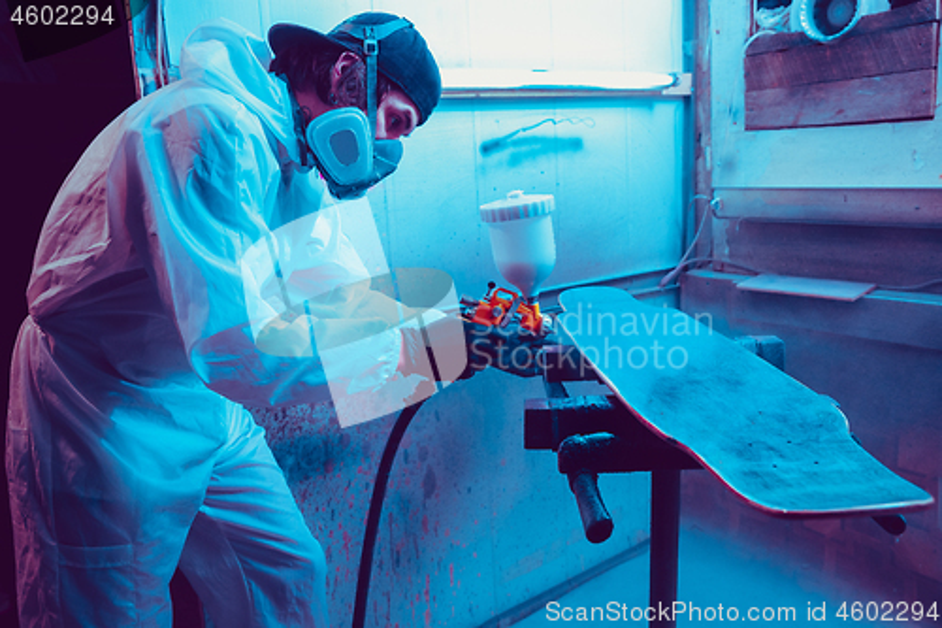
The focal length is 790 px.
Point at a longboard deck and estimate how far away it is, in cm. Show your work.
Pixel: (733, 410)
Opposite edges: (560, 300), (899, 512)
Size in pixels = √((899 - 560)² + (512 - 300)²) = 400 px
True size ≈ 47.0 cm
Depth = focal length × true size / size in pixels = 790 × 47.0 / 400 = 92.8 cm
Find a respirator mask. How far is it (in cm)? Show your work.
Pixel: (355, 131)
Opposite edges: (341, 198), (375, 25)
Size in pixels = √((375 - 341)² + (198 - 25)²) = 176 px
True size ≈ 22.4 cm
Depth = focal length × true size / size in pixels = 790 × 22.4 / 176 = 100.5 cm
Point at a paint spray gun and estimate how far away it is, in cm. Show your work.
Pixel: (517, 264)
Opposite edges: (507, 330), (526, 195)
Size in pixels = √((526 - 507)² + (330 - 195)²) = 136 px
True size ≈ 21.4 cm
Depth = focal length × true size / size in pixels = 790 × 21.4 / 136 = 124.3 cm
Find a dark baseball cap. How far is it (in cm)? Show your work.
Pixel: (390, 57)
Opposite edges: (276, 25), (439, 78)
Size in pixels = √((439 - 276)² + (78 - 25)²) = 171 px
True size ≈ 22.5 cm
Depth = focal length × true size / size in pixels = 790 × 22.5 / 171 = 103.9 cm
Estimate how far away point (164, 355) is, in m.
0.982
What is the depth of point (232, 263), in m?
0.861
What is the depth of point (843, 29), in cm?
137.1
